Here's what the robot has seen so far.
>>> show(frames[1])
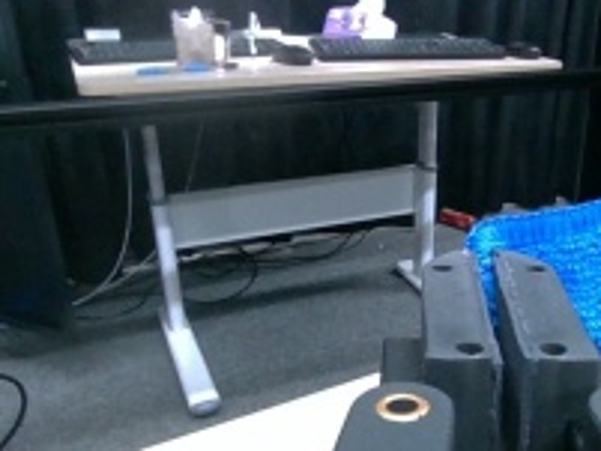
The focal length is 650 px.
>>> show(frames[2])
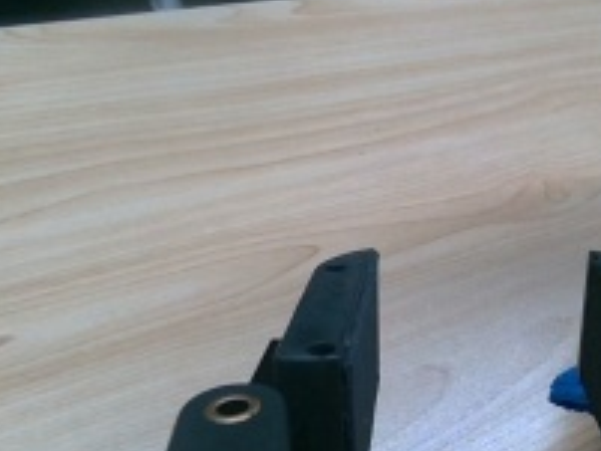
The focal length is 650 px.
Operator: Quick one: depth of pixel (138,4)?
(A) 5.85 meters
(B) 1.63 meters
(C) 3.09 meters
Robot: B
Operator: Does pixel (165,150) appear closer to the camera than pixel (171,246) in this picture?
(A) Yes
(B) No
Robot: B
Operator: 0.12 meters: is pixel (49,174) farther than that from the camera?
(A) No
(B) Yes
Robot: B
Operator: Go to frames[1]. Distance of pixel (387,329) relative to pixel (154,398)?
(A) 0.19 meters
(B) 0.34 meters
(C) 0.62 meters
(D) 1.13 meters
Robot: C
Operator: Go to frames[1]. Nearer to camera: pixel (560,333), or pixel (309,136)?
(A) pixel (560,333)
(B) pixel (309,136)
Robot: A
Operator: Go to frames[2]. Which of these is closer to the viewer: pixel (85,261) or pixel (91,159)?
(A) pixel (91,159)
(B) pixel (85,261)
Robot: B
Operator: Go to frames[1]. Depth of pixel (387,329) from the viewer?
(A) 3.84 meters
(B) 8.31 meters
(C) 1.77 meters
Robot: C
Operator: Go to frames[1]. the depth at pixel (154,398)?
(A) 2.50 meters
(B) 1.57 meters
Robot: B
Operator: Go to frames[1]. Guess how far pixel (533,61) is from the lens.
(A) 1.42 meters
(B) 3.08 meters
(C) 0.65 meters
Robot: A
